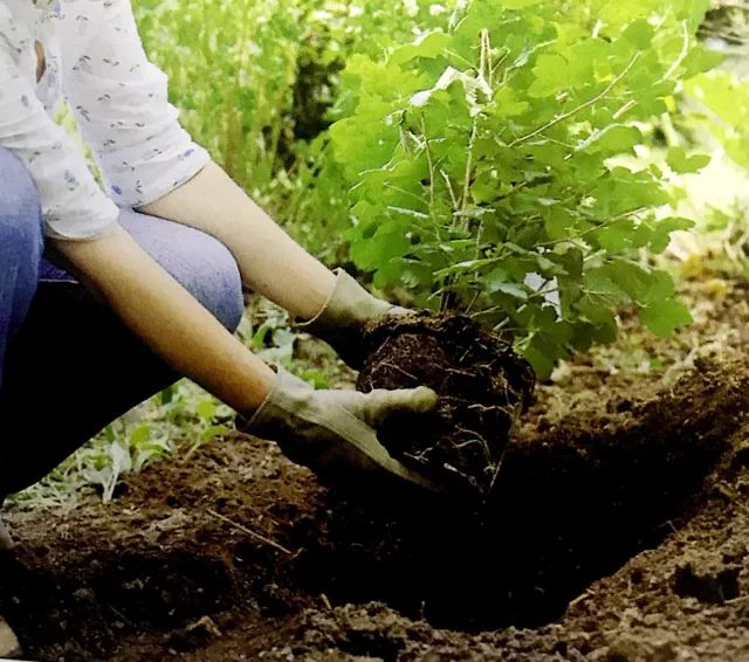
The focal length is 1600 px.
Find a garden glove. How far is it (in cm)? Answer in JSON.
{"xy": [336, 428], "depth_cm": 158.1}
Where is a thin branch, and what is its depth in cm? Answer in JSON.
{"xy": [579, 107], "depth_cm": 166.9}
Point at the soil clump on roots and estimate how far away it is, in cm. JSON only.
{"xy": [460, 388], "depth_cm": 168.8}
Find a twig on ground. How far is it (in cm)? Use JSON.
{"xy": [249, 531], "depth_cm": 173.4}
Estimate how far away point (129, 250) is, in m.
1.509
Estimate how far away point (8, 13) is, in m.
1.476
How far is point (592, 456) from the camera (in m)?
1.861
